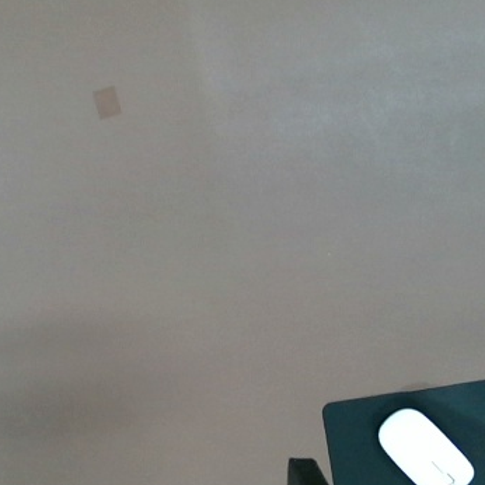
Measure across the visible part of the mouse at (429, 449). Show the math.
True size: about 5.7 cm
Edge pixels: (405, 474), (444, 435)
Size in the image = sqrt((444 - 405)^2 + (474 - 435)^2) = 55 px
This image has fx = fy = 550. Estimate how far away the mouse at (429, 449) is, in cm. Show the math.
Distance from the camera = focal length * true size / size in the image = 550 * 5.7 / 55 = 57.0 cm
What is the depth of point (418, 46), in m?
0.540
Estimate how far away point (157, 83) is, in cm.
56.0
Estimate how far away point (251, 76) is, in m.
0.553
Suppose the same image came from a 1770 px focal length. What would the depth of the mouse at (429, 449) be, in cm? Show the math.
Distance from the camera = focal length * true size / size in the image = 1770 * 5.7 / 55 = 183.4 cm
